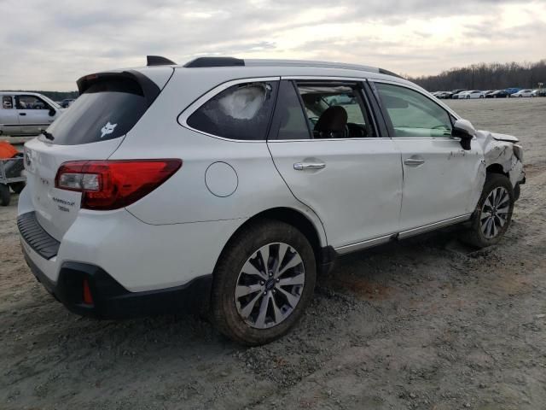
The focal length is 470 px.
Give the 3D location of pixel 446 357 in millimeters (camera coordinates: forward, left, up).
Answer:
(2941, -1076, -944)

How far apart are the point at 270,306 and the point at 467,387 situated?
4.02ft

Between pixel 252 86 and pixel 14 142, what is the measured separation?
18.2m

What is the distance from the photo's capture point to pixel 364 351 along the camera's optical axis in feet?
9.92

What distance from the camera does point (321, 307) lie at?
144 inches

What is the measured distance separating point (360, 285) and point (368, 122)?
1379 mm

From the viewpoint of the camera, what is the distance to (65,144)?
2820mm

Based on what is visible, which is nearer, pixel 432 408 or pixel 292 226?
pixel 432 408

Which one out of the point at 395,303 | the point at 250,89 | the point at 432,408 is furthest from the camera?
the point at 395,303

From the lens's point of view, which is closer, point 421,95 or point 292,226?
point 292,226

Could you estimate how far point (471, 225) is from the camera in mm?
4660

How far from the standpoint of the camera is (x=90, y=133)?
2734mm

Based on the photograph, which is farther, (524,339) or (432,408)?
(524,339)

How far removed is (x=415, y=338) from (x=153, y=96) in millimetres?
2262

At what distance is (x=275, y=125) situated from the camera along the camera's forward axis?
119 inches

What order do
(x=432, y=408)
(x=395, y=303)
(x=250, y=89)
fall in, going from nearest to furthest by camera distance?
1. (x=432, y=408)
2. (x=250, y=89)
3. (x=395, y=303)

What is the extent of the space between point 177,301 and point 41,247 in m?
0.89

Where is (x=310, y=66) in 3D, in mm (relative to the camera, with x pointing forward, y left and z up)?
(3449, -270, 1008)

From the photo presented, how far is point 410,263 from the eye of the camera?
457 cm

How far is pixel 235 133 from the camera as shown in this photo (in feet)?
9.32

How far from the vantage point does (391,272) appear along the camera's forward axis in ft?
14.3

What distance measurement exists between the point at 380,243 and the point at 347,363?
3.59 ft

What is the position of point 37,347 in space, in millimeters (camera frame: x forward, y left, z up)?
(3131, 1557, -937)
